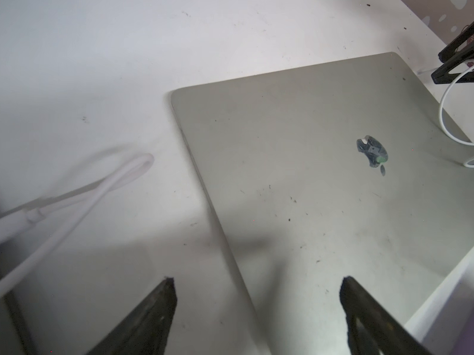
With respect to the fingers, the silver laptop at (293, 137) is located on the right.
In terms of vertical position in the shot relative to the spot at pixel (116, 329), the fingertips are further up.
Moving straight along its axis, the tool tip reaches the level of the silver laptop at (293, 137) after 99 mm.
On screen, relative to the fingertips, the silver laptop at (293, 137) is higher.
